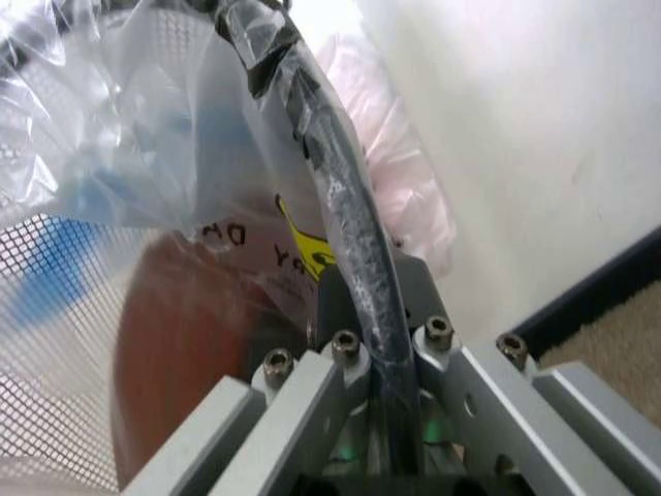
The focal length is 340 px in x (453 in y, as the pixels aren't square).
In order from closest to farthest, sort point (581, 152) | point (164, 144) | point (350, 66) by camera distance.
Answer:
point (164, 144)
point (350, 66)
point (581, 152)

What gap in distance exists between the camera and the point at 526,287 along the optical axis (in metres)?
0.42

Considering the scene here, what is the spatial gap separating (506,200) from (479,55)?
12.9 cm

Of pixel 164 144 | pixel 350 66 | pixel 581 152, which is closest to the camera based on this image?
pixel 164 144

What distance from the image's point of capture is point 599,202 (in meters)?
0.39

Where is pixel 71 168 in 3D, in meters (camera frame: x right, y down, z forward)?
(-0.121, -0.029, 0.157)

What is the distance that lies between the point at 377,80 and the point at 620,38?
269 mm

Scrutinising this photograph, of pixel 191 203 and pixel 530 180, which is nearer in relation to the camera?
pixel 191 203

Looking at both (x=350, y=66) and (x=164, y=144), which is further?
(x=350, y=66)

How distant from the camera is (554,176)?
38.5 cm

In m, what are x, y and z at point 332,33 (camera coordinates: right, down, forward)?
(0.004, -0.148, 0.302)

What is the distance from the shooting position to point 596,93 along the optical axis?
1.187ft

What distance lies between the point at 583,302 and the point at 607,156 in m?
0.14

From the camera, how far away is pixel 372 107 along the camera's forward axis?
1.032 ft

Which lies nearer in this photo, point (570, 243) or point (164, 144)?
point (164, 144)

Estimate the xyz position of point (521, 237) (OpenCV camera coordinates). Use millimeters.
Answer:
(236, -13, 405)

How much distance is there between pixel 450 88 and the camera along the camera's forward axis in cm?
36.1

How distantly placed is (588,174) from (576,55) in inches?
4.04

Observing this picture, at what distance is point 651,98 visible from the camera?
363 mm

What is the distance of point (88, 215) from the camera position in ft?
0.56

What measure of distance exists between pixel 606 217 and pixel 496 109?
0.581ft

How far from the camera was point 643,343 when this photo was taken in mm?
377

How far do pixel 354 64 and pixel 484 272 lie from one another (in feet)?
0.83
